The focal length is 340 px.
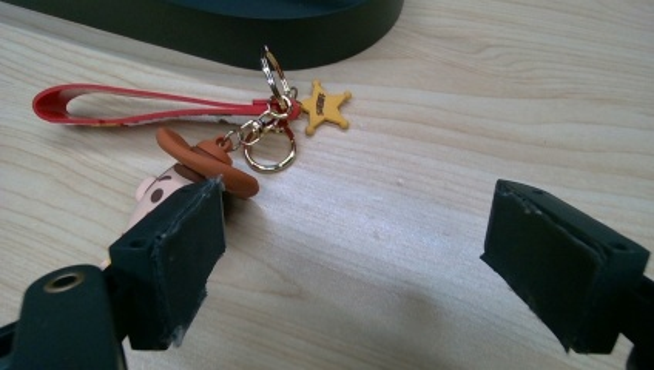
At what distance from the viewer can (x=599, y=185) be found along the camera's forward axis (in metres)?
0.14

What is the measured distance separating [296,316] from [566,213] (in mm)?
86

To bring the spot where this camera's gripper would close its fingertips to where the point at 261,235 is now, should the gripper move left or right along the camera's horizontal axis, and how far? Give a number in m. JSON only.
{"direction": "left", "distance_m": 0.034}

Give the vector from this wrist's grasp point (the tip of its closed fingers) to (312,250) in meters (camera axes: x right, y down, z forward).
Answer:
(-0.014, 0.019, 0.015)

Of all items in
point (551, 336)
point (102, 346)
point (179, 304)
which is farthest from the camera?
point (551, 336)

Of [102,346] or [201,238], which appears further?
[201,238]

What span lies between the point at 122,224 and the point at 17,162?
2.34 inches

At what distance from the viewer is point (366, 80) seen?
0.562 ft

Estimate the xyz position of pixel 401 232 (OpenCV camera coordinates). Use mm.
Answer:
(30, 19, 132)

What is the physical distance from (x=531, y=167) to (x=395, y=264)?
0.259 feet

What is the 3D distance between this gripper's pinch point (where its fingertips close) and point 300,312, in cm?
4.2

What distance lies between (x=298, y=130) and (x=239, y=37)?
52 mm

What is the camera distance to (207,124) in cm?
15.6

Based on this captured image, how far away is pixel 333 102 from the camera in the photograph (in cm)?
16.1

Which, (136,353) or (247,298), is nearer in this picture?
(136,353)

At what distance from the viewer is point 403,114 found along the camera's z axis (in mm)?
161

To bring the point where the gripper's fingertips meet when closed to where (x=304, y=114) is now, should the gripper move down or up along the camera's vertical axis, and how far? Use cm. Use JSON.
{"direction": "up", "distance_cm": 4.0}

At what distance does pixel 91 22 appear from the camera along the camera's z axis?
0.597 ft

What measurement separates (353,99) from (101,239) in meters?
0.12

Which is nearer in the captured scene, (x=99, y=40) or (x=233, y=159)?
(x=233, y=159)

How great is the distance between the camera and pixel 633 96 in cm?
17.2

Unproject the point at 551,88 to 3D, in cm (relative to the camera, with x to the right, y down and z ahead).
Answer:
(11.7, -5.0, 17.3)

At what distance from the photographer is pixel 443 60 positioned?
180 mm

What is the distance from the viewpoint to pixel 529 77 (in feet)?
0.58

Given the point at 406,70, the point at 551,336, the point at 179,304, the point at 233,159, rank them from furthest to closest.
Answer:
the point at 406,70, the point at 233,159, the point at 551,336, the point at 179,304

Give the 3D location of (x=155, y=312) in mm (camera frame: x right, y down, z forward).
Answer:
(-33, 25, 65)

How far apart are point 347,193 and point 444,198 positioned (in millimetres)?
41
